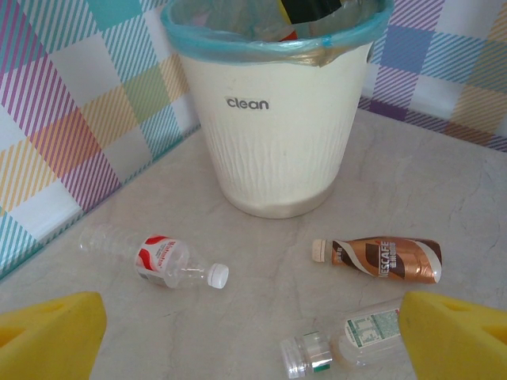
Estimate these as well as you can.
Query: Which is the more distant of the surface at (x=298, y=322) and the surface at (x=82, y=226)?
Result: the surface at (x=82, y=226)
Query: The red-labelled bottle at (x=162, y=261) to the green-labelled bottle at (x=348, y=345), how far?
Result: 25.0 cm
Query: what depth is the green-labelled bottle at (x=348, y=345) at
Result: 33.7 cm
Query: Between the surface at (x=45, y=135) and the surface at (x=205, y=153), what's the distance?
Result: 28.5 cm
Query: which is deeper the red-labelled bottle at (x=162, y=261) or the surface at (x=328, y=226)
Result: the surface at (x=328, y=226)
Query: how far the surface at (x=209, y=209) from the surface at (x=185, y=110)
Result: 26.9 cm
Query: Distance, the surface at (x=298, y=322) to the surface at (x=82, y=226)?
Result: 40.2 cm
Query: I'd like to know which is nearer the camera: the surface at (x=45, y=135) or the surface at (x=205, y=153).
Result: the surface at (x=45, y=135)
